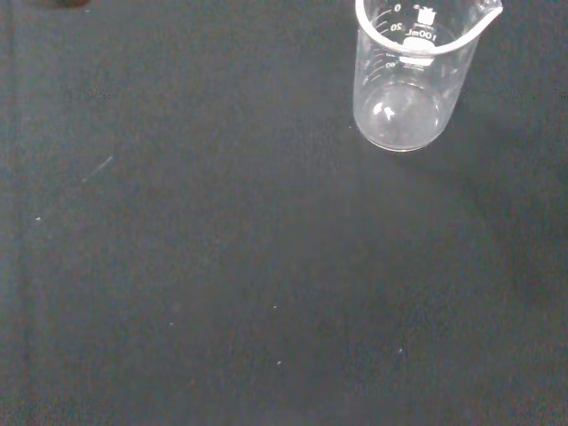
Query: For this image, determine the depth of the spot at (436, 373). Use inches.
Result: 9.3 inches.
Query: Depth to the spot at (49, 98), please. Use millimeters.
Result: 309 millimeters.
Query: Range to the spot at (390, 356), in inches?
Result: 9.4 inches.
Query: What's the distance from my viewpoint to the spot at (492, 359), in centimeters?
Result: 23.7 centimeters.
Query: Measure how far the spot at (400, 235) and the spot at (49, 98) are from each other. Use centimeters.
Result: 20.9 centimeters.
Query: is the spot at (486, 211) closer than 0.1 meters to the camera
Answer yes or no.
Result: No.
